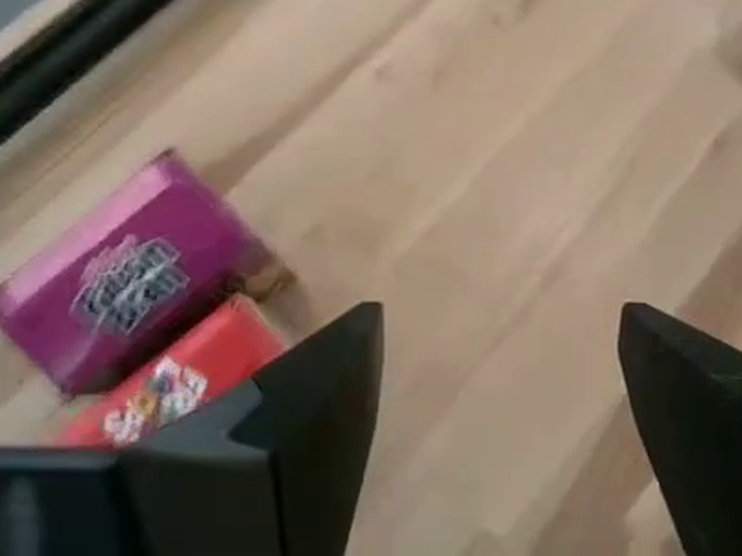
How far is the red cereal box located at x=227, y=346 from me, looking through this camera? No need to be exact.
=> about 0.18 m
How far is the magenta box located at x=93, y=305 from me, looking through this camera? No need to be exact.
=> about 0.17 m
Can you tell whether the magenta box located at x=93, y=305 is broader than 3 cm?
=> yes
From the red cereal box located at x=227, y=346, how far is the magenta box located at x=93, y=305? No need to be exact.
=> about 0.04 m
